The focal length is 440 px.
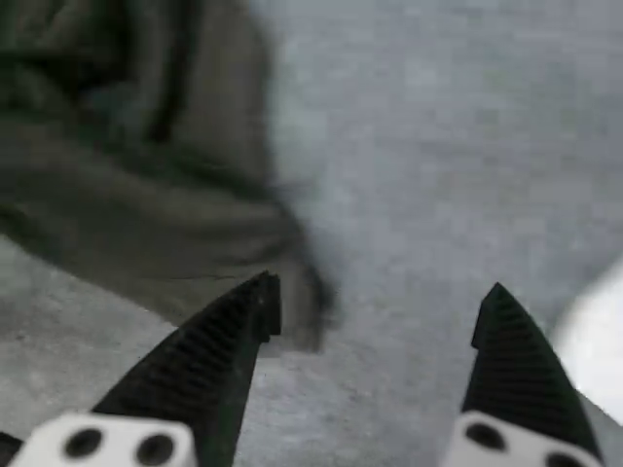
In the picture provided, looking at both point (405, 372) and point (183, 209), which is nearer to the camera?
point (183, 209)

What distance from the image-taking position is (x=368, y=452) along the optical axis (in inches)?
10.27

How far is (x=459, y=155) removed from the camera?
7.20 inches

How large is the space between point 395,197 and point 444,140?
3.0 centimetres

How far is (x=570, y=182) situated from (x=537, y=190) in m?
0.013

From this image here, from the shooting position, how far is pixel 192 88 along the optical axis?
176 millimetres

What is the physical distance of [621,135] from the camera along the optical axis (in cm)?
17.7

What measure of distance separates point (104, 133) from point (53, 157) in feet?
0.083

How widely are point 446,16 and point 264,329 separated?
12.9 cm

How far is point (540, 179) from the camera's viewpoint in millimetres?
185

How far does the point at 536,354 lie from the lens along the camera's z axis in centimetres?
9.5

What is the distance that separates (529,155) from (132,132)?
0.163 metres

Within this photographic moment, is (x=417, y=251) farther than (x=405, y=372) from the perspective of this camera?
No

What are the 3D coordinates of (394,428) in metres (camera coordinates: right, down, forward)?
(0.050, 0.114, 0.252)

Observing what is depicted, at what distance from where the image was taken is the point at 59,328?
0.231 meters

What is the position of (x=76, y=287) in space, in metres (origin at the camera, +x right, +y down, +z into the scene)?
(-0.113, 0.030, 0.219)

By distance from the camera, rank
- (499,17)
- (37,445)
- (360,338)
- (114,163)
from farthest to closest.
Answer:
(360,338)
(114,163)
(499,17)
(37,445)

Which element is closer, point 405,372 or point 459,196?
point 459,196

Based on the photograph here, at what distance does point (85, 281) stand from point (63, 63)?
10.1cm

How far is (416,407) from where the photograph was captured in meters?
0.244

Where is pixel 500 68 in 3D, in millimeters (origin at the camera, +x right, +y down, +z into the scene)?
(74, -60, 169)

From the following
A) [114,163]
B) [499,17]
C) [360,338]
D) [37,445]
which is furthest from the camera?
[360,338]

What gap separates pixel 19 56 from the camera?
17.3 centimetres
